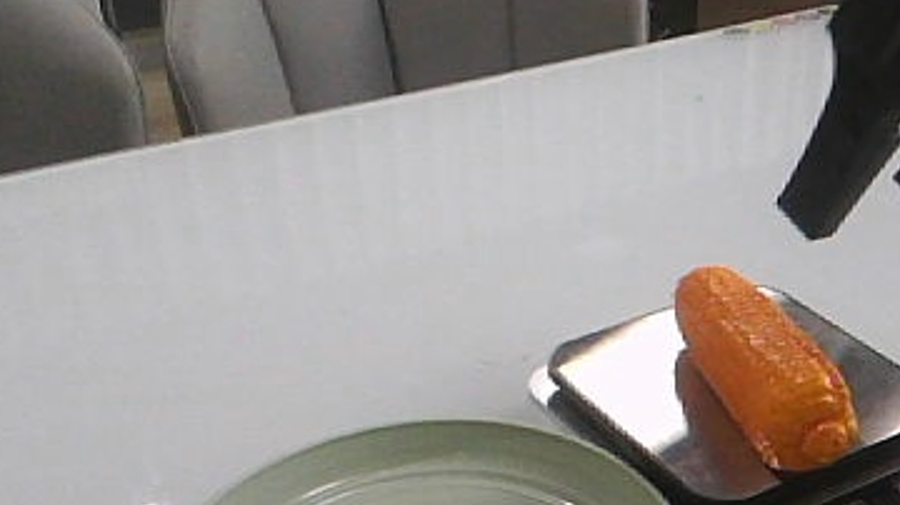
Which direction, right or left, would a camera pan that heads toward the corn? Right.
Would the corn be left of centre in a horizontally flipped copy of this image? Yes.
